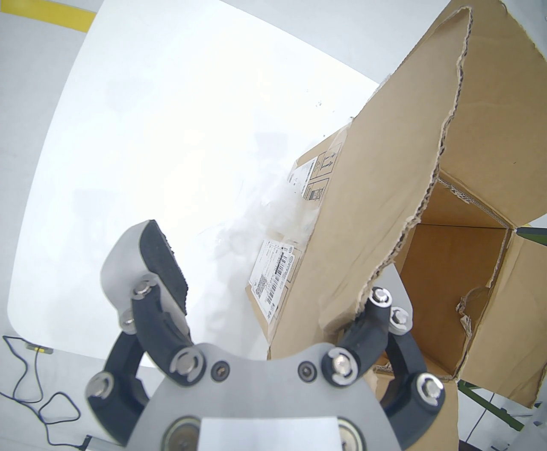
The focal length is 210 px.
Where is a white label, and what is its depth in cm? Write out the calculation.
Pixel: (276, 259)
Endpoints: (258, 305), (281, 243)
Apparent size = sqrt((281 - 258)^2 + (305 - 243)^2) = 66 px
Physical size ≈ 8.1 cm
Depth = focal length * physical size / apparent size = 210 * 8.1 / 66 = 25.8 cm
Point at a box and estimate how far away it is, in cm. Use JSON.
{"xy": [466, 267], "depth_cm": 30.5}
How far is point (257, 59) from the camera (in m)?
0.318
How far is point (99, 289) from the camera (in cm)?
28.7
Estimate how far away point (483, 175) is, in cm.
21.4
